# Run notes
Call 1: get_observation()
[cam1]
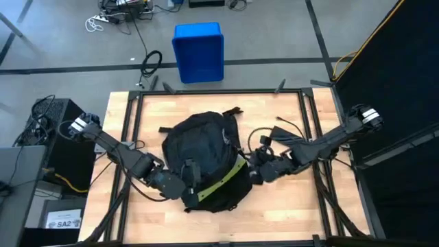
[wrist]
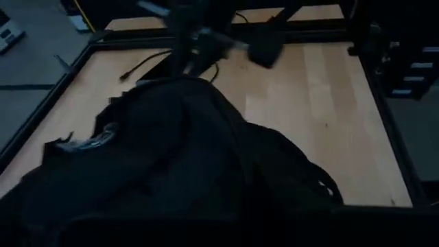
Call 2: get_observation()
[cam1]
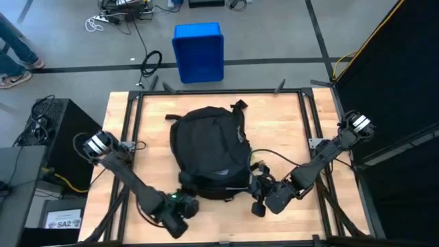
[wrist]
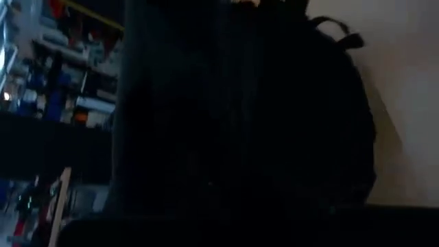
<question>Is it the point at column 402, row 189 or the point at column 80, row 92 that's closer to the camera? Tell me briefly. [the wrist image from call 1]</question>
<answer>Closer: the point at column 402, row 189</answer>
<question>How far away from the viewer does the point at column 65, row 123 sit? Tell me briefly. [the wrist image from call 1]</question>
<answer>50.5 cm or so.</answer>
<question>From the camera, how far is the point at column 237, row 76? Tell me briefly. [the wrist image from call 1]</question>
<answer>52.0 cm.</answer>
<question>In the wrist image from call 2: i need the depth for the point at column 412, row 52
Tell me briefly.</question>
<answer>About 19.0 cm from the camera.</answer>
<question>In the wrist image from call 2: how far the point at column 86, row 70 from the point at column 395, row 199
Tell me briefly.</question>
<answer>Approximately 397.2 cm.</answer>
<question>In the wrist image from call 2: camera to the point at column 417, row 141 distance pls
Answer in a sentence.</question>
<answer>That's 17.3 cm.</answer>
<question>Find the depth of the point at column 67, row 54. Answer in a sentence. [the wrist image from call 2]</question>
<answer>The point at column 67, row 54 sits about 328.6 cm away.</answer>
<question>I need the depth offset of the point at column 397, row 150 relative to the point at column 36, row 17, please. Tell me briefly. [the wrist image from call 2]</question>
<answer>Just about -278.7 cm.</answer>
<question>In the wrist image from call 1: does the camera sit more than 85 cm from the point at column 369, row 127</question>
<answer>No</answer>
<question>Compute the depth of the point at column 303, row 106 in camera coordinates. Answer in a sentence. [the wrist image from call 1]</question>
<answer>I'd say 44.2 cm.</answer>
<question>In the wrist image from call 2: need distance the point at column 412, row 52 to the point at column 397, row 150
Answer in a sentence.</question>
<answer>The distance is about 8.7 cm.</answer>
